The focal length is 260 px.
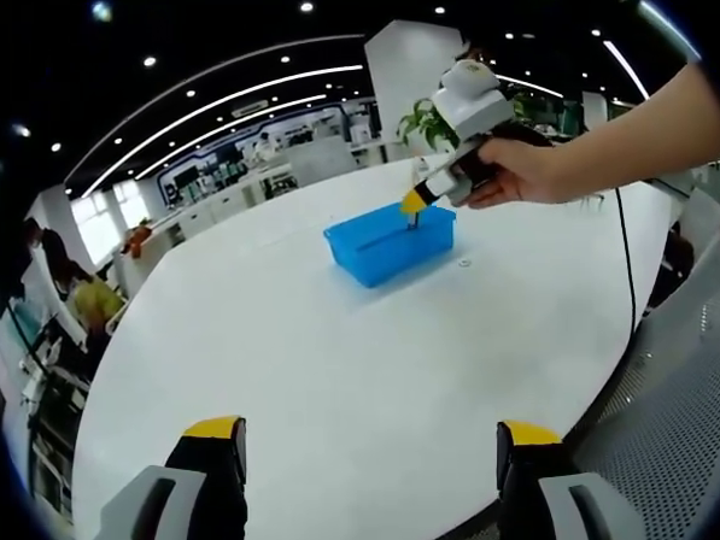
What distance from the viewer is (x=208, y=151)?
4216mm

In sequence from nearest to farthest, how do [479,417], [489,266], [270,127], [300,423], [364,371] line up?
[479,417] < [300,423] < [364,371] < [489,266] < [270,127]

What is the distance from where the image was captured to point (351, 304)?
0.304 metres

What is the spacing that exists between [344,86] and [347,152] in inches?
149.47

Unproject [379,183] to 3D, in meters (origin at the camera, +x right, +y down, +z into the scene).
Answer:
(0.061, -0.288, 0.809)

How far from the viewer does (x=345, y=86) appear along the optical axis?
13.661ft

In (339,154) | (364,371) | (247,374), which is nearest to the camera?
(364,371)

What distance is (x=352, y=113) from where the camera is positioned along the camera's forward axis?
4.524m

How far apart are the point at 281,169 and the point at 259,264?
264.3 cm

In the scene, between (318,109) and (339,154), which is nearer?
(339,154)

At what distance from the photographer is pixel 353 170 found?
1.743 meters

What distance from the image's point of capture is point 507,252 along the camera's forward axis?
32.6cm

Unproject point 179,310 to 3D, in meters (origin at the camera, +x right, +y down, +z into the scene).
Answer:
(-0.366, 0.069, 0.413)

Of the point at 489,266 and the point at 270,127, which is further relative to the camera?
the point at 270,127

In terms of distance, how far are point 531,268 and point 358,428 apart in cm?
28.6

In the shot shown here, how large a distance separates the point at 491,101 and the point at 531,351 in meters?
0.229

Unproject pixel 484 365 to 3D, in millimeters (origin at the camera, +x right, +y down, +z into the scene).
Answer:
(107, 81, 189)

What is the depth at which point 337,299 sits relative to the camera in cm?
31.9

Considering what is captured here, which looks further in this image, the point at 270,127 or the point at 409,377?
the point at 270,127

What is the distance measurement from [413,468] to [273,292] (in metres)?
0.311

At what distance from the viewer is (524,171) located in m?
0.182

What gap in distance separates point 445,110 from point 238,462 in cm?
28.8

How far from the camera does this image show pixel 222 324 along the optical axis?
1.092 feet
